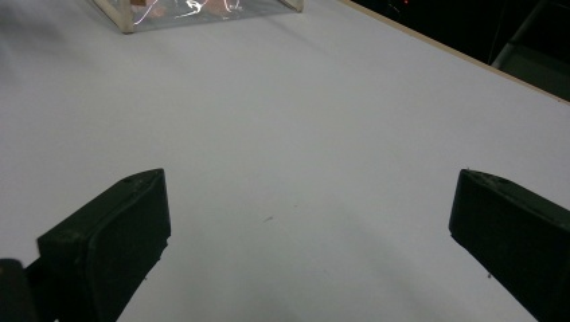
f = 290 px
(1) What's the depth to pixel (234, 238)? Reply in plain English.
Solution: By my estimate, pixel (234, 238) is 15.7 cm from the camera.
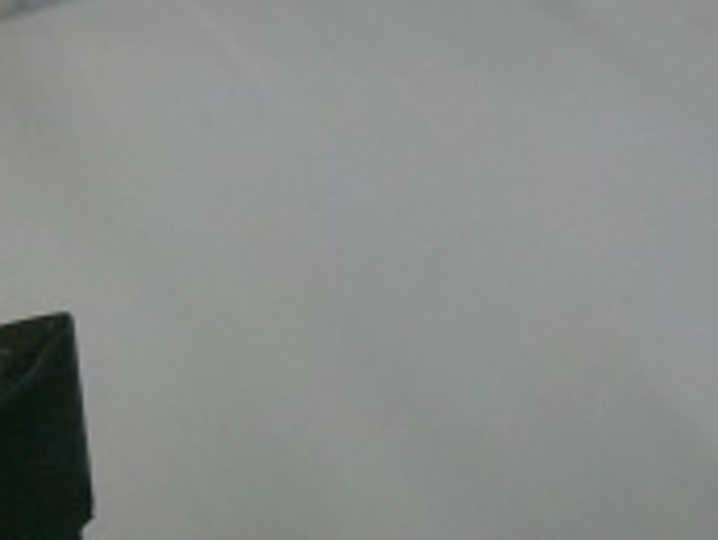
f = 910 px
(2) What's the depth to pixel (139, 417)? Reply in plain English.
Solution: By my estimate, pixel (139, 417) is 19.5 cm from the camera.
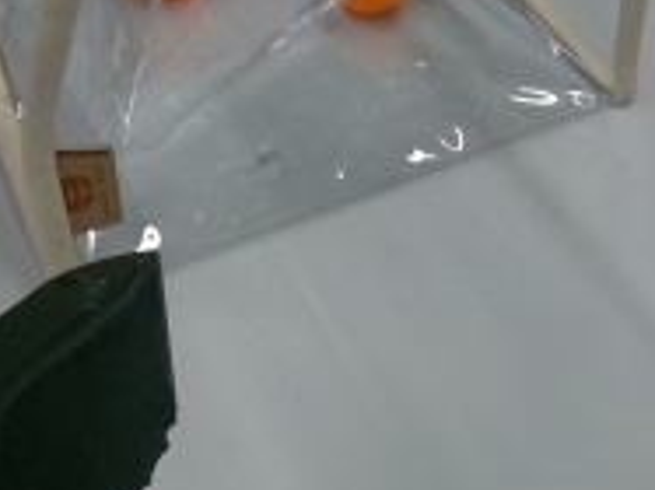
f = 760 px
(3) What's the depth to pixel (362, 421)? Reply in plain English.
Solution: By my estimate, pixel (362, 421) is 24.9 cm from the camera.
